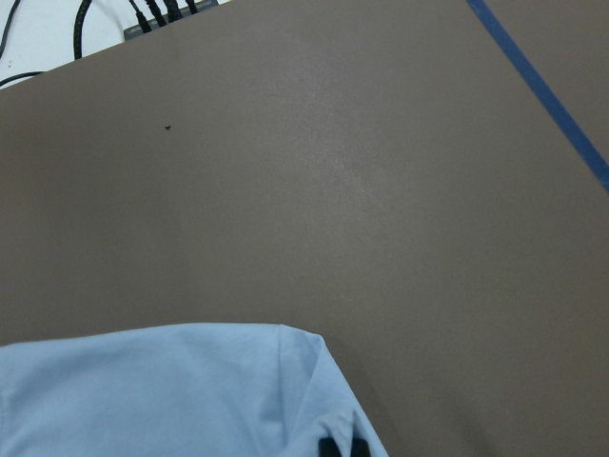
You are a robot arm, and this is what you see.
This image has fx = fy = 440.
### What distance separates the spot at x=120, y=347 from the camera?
approximately 22.6 cm

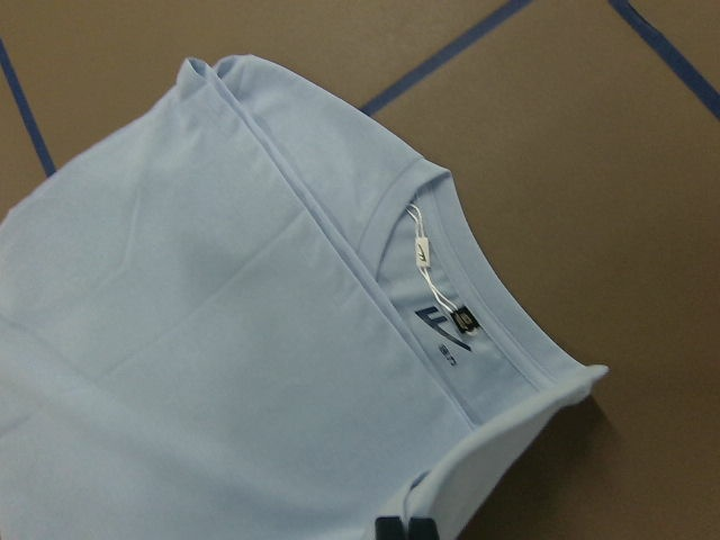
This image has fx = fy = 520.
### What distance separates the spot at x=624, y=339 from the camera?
approximately 28.2 cm

